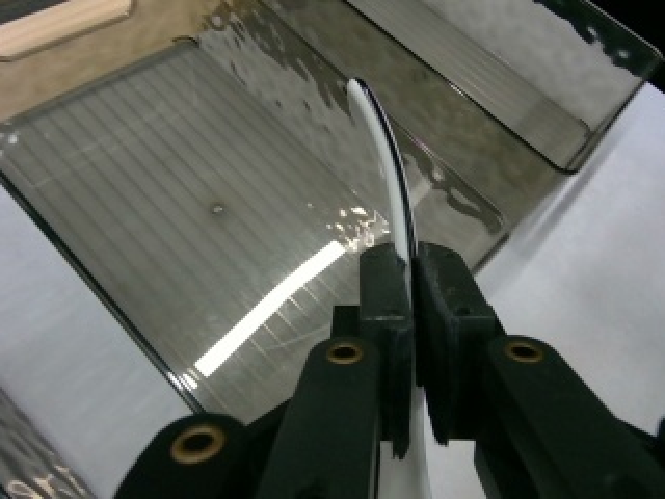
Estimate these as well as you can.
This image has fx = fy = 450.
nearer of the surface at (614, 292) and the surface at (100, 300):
the surface at (100, 300)
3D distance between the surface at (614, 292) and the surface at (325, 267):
19.7 cm
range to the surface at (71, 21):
27.2 cm
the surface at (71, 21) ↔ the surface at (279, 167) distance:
14.2 cm
